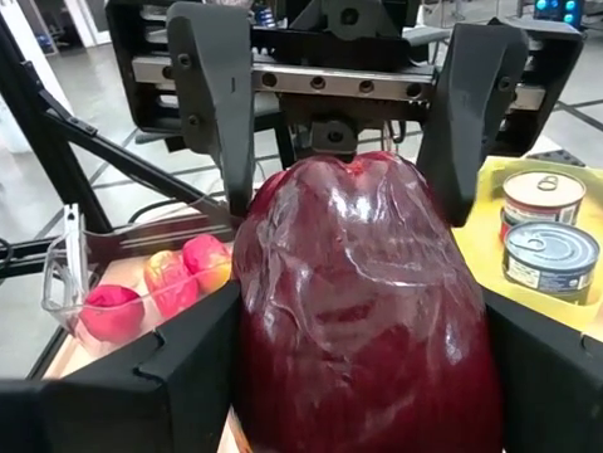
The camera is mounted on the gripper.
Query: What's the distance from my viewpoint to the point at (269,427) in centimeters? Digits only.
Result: 7.9
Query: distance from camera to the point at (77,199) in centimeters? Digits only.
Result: 59.3
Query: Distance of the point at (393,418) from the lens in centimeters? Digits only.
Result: 7.4
